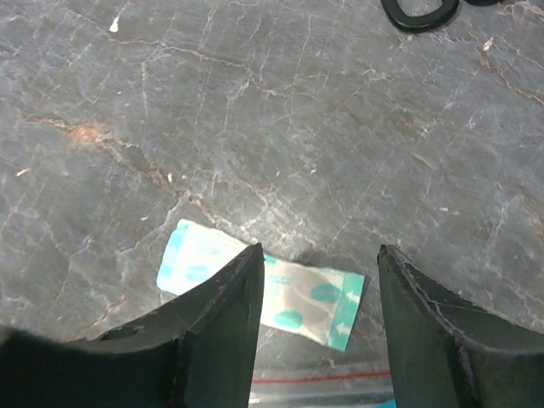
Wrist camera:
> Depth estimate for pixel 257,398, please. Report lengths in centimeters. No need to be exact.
18 cm
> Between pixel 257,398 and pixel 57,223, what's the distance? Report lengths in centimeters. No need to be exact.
13 cm
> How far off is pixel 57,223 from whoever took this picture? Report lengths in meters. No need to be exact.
0.21 m
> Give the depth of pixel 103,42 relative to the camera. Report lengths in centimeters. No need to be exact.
22 cm
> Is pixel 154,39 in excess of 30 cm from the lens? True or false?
false
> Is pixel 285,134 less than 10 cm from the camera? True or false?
false
